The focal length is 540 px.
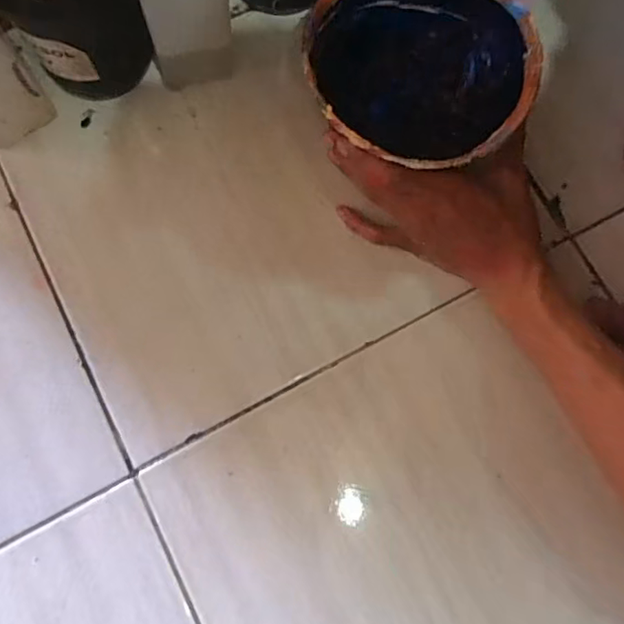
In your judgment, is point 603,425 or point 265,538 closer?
point 603,425

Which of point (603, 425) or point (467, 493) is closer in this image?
point (603, 425)

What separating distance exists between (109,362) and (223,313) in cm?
9.9

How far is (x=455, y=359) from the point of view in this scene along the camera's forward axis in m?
0.456

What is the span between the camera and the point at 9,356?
1.372 feet

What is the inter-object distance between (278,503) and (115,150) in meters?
0.315

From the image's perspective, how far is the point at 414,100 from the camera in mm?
424

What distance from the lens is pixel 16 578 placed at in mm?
410

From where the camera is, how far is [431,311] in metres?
0.454

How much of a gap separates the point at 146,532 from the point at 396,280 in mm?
272

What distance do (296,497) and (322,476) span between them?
0.025m

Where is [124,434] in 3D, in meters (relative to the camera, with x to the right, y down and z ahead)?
(-0.147, 0.093, 0.425)

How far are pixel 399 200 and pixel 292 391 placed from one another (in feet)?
0.557

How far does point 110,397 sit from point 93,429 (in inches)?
1.03

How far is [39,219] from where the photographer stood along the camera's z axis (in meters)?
0.426

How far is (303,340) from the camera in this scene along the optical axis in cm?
44.5

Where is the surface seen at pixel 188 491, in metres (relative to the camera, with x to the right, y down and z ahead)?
(-0.096, 0.133, 0.426)

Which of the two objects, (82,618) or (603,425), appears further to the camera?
(82,618)

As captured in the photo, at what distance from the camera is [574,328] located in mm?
377

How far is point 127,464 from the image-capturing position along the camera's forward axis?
0.422m

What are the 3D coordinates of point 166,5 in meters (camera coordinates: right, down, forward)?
(-0.103, -0.218, 0.350)
